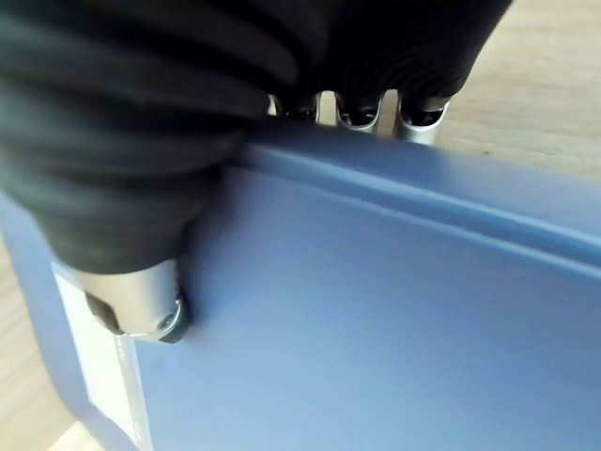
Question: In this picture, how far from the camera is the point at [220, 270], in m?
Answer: Approximately 0.088 m.

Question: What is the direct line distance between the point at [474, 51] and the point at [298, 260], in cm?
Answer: Approximately 6.5 cm.

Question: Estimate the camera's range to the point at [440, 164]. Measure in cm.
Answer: Approximately 6.3 cm.

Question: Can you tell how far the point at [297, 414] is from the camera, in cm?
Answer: Approximately 9.3 cm.

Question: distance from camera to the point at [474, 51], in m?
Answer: Approximately 0.070 m.

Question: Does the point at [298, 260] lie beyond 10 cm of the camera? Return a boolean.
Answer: False

